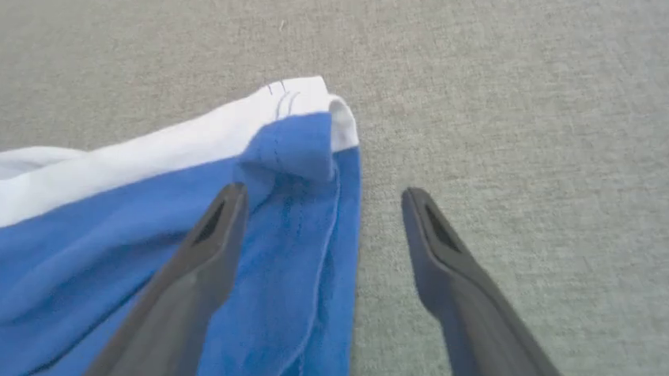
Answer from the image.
closer to viewer the spot at x=402, y=9 vs the spot at x=654, y=215	spot at x=654, y=215
greater camera distance (the spot at x=340, y=342, the spot at x=137, y=336)	spot at x=340, y=342
the spot at x=87, y=157 depth value (mm)	143
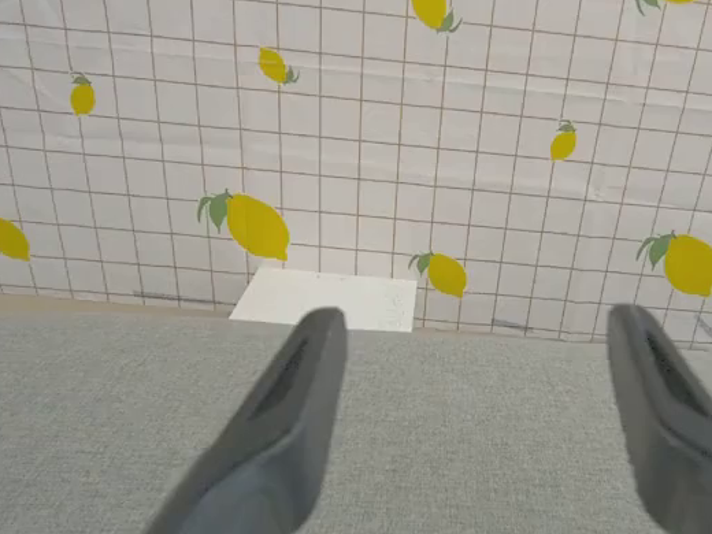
the spot at x=590, y=330 depth value (mm)	917
